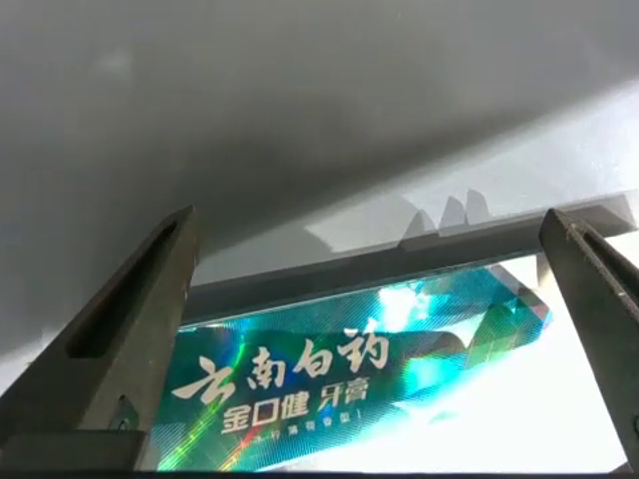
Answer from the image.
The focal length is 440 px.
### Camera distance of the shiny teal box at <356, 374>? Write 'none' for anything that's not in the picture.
143 mm

